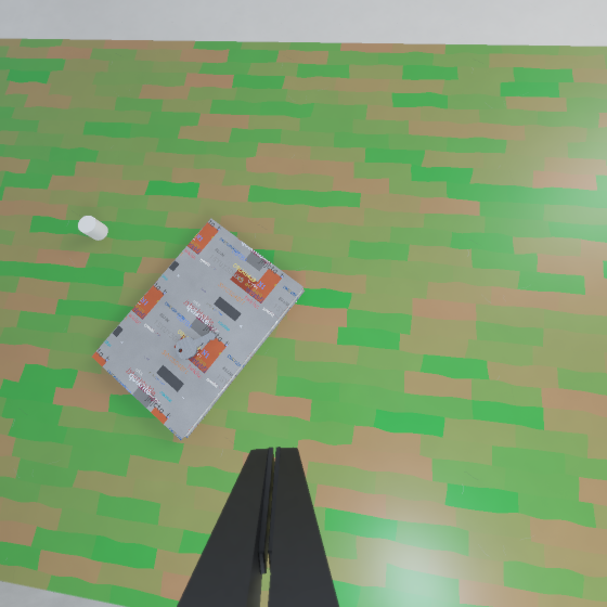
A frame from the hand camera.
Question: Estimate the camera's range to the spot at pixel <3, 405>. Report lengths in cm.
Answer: 36.2

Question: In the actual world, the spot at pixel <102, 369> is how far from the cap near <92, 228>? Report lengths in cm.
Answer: 14.8

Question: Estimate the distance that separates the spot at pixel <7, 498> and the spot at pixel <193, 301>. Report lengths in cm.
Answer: 25.9

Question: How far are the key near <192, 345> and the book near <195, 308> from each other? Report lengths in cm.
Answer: 3.7

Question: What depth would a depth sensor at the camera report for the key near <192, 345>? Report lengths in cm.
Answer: 33.9

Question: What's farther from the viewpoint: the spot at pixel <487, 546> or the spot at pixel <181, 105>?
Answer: spot at pixel <181, 105>

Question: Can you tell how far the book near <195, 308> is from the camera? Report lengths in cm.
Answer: 35.1

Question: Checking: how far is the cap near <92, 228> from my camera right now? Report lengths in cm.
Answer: 37.4

